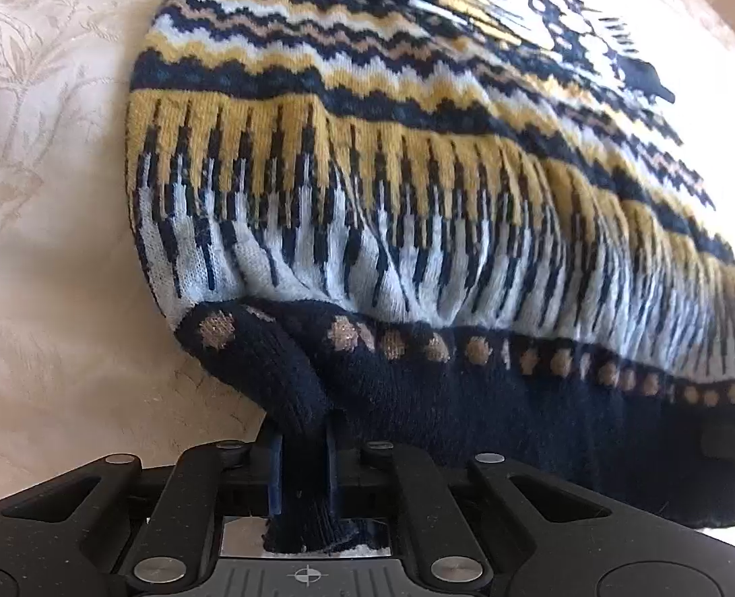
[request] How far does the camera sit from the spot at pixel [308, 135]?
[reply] 0.190 m.
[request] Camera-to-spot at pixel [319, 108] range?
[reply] 0.198 m.
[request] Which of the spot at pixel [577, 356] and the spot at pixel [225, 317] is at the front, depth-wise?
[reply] The spot at pixel [225, 317].
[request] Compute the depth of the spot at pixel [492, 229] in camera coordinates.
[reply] 0.223 m.
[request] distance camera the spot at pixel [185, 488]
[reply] 0.078 m.
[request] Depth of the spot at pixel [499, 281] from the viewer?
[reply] 0.222 m.
